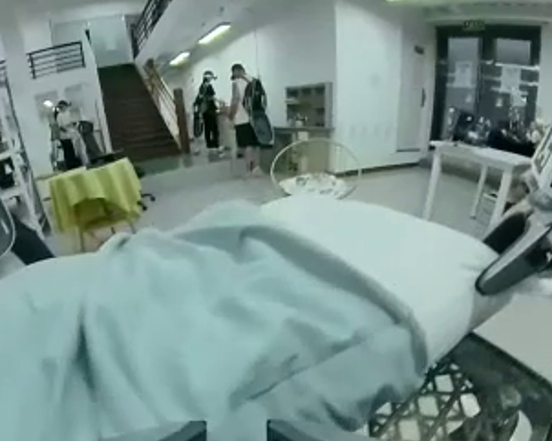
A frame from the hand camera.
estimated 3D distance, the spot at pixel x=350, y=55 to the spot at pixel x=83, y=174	3.66m
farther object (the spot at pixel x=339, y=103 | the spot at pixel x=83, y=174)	the spot at pixel x=339, y=103
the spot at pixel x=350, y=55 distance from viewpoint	3.70m
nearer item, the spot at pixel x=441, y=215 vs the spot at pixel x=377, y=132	the spot at pixel x=441, y=215
